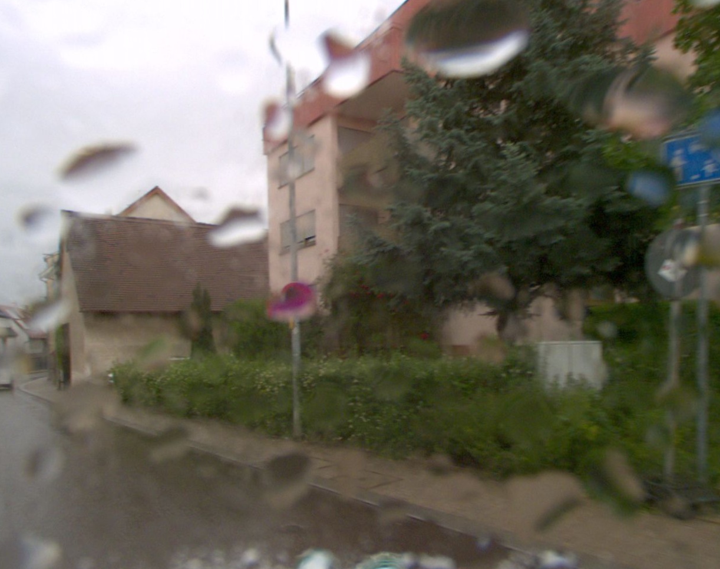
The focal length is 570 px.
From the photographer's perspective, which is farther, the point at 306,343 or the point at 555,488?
the point at 306,343

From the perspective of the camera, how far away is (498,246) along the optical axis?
901 centimetres

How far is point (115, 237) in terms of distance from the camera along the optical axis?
30768 millimetres

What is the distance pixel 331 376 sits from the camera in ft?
30.6

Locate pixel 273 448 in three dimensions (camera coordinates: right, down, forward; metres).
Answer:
(-1.48, 2.75, 9.40)

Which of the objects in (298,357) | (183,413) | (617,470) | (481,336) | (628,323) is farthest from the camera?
(298,357)

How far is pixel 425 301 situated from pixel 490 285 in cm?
115

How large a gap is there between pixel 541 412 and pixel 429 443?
2023mm

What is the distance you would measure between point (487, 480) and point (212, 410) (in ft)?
28.3

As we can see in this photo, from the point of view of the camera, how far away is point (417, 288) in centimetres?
1014

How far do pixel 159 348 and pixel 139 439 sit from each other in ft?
36.9

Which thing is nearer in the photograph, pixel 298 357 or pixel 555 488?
pixel 555 488

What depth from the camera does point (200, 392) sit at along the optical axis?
13737mm

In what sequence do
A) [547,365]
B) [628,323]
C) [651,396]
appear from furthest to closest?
[628,323], [547,365], [651,396]

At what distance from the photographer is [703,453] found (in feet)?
18.5

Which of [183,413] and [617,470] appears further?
[183,413]

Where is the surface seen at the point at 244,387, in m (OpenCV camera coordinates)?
(-2.49, 2.20, 12.03)

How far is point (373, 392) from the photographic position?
8.28 metres

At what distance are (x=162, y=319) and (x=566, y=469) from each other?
85.0 feet

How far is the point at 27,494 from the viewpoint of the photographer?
6501mm

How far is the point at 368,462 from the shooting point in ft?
25.5

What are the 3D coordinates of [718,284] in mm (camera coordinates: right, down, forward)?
(9101, 60, 14883)

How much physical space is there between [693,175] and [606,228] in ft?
11.7
